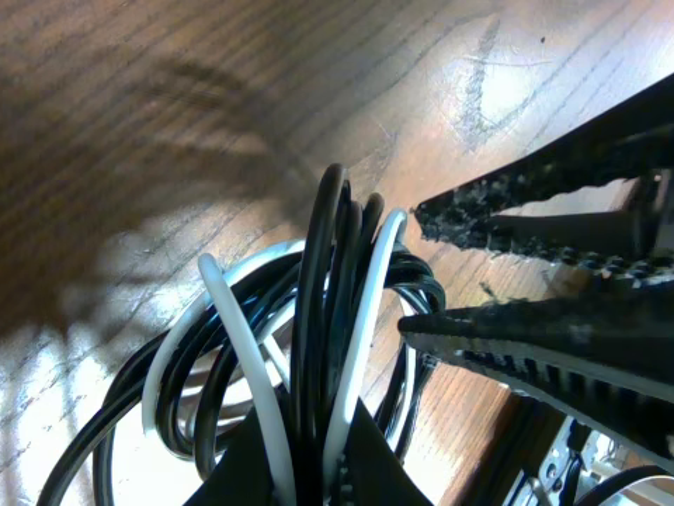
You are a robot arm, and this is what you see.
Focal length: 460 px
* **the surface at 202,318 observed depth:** 104mm
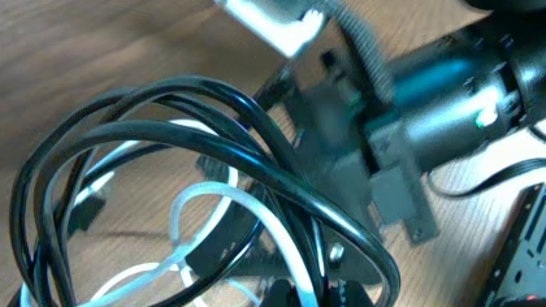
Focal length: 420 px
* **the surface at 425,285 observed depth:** 401mm
